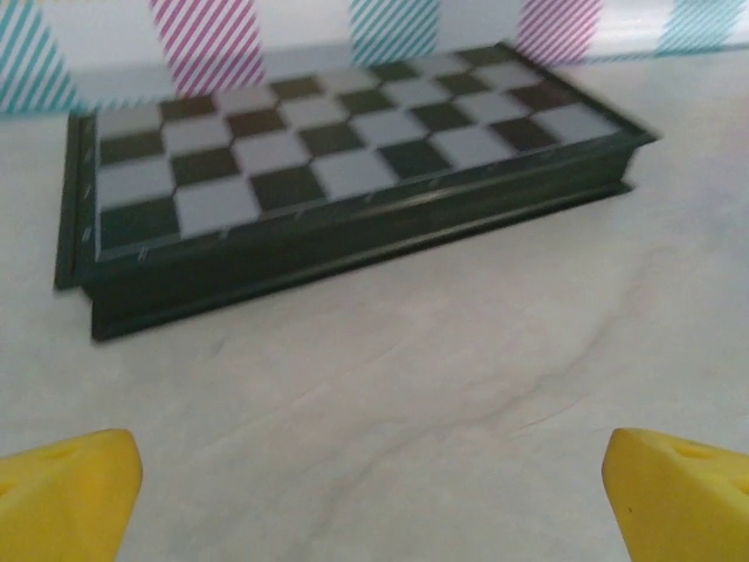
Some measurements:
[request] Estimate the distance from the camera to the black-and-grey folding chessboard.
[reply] 26.7 cm or so.
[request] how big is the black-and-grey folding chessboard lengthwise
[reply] Approximately 35.2 cm.
